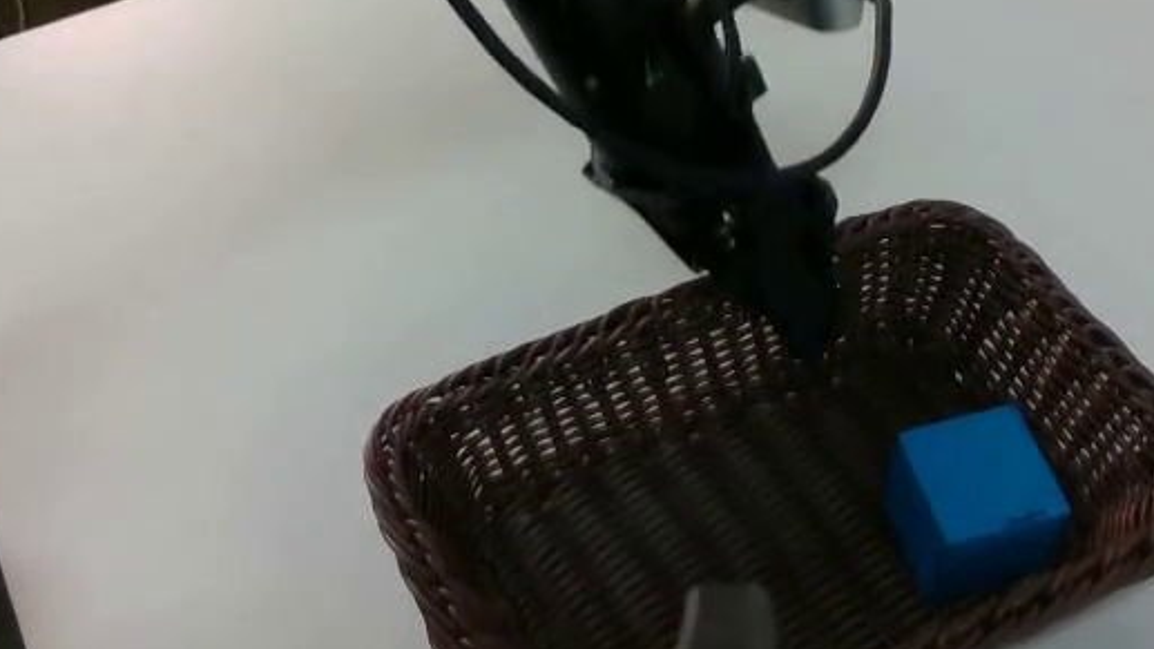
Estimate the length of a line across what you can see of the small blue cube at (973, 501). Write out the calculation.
Actual size ≈ 6.5 cm
Opposite edges: (897, 532), (1050, 470)
Size in the image = √((1050 - 897)² + (532 - 470)²) = 165 px
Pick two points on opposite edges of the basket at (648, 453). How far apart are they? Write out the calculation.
Actual size ≈ 29.8 cm
Opposite edges: (430, 637), (1133, 357)
Size in the image = √((1133 - 430)² + (637 - 357)²) = 757 px
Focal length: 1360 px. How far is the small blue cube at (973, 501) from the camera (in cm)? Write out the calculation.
Distance = focal length · actual size / size in the image = 1360 · 6.5 / 165 = 53.6 cm
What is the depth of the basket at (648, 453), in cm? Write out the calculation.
Distance = focal length · actual size / size in the image = 1360 · 29.8 / 757 = 53.5 cm
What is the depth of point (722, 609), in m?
0.109
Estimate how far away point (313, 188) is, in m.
0.702
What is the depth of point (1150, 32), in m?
0.793
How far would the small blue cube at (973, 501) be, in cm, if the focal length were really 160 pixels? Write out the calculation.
Distance = focal length · actual size / size in the image = 160 · 6.5 / 165 = 6.3 cm
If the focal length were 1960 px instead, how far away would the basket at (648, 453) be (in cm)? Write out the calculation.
Distance = focal length · actual size / size in the image = 1960 · 29.8 / 757 = 77.2 cm
